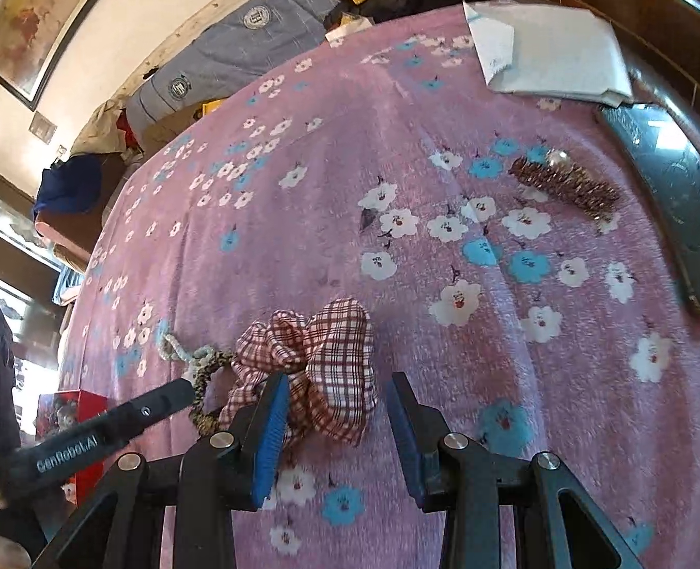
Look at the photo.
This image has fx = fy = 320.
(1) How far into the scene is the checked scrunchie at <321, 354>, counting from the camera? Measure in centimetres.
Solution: The camera is 13.4 cm from the checked scrunchie at <321, 354>.
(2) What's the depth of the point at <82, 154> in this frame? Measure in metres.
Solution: Roughly 1.225 m from the viewpoint.
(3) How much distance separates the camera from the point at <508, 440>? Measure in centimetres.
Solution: 11.3 cm.
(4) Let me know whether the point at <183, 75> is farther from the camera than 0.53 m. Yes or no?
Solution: yes
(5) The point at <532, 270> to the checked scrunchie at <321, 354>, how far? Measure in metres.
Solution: My estimate is 0.110 m.
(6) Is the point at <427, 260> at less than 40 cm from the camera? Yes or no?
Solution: yes
